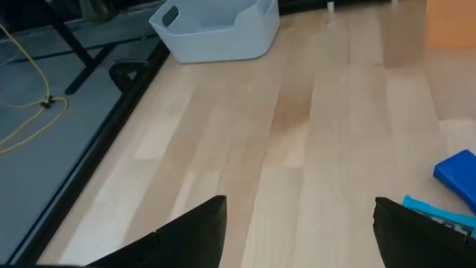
Figure out the distance from the fingertips to the bright blue block @ <463, 173>. (Unit: mm) Return JSON. -> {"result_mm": 212}
